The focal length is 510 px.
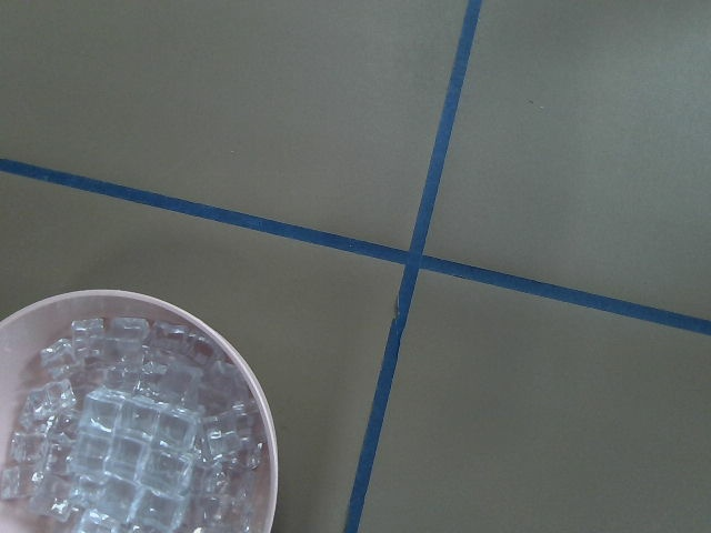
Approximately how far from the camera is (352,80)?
39.1 cm

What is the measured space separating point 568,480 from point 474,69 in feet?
0.999

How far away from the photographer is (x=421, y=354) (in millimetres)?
370

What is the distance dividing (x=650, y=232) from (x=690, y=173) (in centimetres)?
5.3

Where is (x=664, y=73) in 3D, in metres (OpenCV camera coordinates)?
(0.228, -0.141, 0.378)

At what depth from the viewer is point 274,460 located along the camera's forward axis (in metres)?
0.278

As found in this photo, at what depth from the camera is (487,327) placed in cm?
36.9

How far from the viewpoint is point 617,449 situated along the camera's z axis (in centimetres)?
35.7

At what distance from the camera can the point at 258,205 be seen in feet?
1.269

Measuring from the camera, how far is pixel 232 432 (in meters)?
0.319

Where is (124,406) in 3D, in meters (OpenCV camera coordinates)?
(-0.144, 0.088, 0.319)

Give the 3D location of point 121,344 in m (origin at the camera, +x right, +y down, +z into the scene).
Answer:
(-0.151, 0.051, 0.330)

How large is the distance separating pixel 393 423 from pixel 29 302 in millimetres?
289

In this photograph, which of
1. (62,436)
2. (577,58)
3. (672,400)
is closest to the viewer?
(62,436)

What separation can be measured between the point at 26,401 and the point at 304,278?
199mm

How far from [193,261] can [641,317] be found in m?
0.327

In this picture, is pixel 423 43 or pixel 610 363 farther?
pixel 423 43

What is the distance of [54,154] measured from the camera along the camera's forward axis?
40.0cm

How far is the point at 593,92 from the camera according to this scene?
0.380 m

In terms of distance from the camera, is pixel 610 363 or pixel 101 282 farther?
pixel 101 282

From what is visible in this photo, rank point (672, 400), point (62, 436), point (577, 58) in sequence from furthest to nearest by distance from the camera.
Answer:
point (577, 58)
point (672, 400)
point (62, 436)

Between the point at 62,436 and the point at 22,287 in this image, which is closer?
the point at 62,436

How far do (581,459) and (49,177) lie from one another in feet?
1.466
